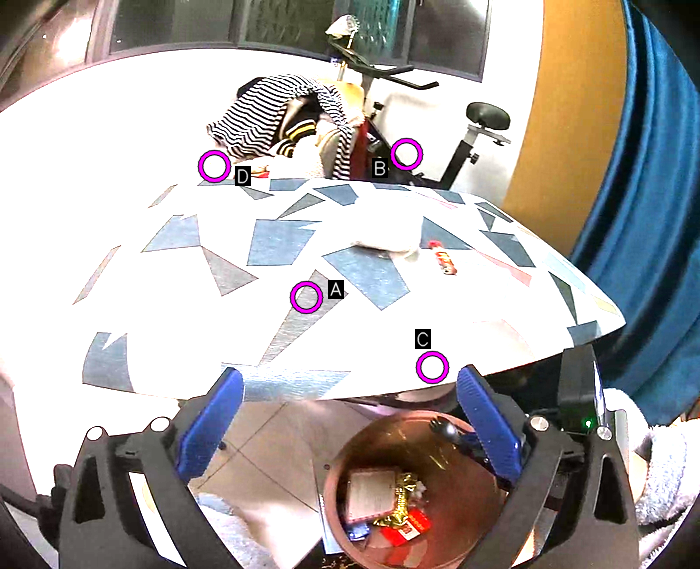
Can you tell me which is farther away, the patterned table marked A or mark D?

mark D

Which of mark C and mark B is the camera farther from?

mark B

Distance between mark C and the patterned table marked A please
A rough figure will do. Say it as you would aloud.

sixteen centimetres

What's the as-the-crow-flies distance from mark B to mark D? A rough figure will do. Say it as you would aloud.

one hundred five centimetres

